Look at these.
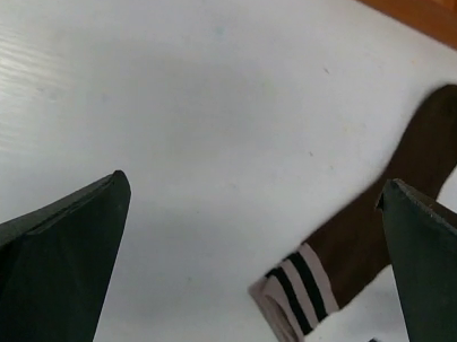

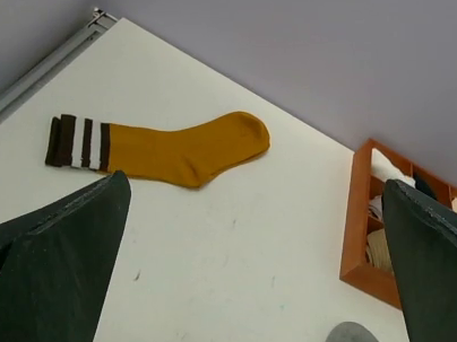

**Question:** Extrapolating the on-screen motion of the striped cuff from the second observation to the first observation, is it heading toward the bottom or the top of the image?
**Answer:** the bottom

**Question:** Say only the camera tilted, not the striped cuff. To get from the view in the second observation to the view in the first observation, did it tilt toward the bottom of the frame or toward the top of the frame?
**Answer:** toward the top of the frame

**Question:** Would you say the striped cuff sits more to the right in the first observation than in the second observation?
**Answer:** yes

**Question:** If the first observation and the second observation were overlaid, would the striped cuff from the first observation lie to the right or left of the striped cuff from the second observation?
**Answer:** right

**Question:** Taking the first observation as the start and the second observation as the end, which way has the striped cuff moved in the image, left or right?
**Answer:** left

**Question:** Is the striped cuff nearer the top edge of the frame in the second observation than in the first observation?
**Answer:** yes

